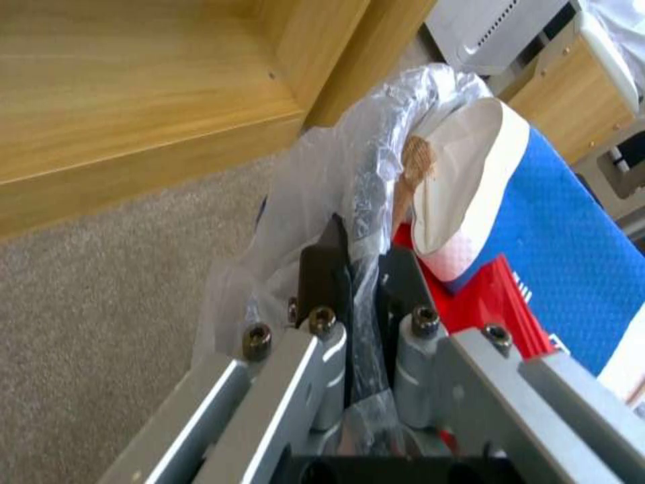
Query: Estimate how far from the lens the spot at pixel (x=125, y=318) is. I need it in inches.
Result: ~16.8 in
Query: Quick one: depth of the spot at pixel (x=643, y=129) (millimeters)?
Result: ~1449 mm
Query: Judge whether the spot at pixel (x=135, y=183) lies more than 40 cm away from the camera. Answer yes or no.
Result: yes
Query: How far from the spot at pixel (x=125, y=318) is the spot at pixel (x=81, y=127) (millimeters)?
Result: ~191 mm
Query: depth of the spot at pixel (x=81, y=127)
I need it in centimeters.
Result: ~41.2 cm
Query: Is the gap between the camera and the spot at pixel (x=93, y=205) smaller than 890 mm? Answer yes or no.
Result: yes
